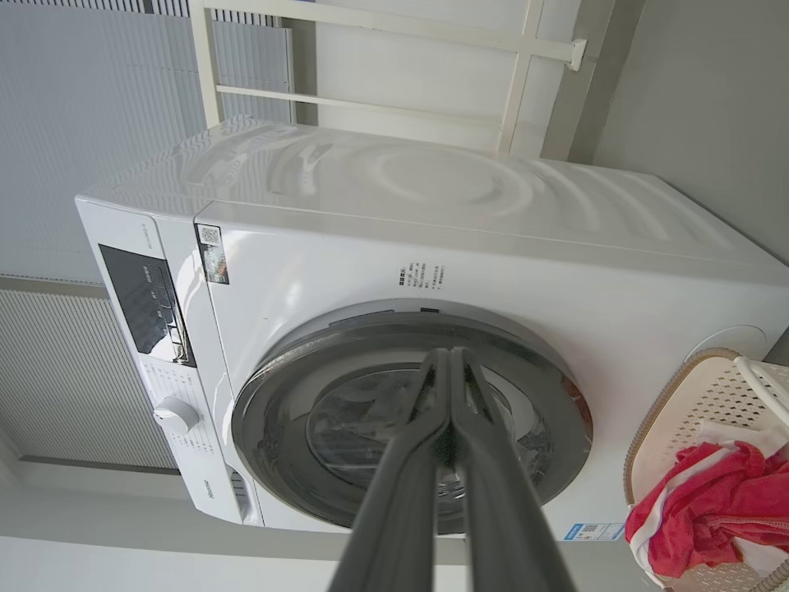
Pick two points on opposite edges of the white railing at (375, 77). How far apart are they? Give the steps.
Physical span ≈ 91.6 cm
Edge pixels: (200, 77), (526, 77)
Span in the image = 526 - 200 = 326 px
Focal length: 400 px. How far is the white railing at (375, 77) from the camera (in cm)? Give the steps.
Depth = focal length × physical span / span in the image = 400 × 91.6 / 326 = 112.4 cm
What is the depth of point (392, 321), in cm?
41.7
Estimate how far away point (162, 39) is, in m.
1.222
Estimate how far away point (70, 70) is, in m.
1.258
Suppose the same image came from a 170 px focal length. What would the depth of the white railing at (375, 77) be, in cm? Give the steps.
Depth = focal length × physical span / span in the image = 170 × 91.6 / 326 = 47.8 cm
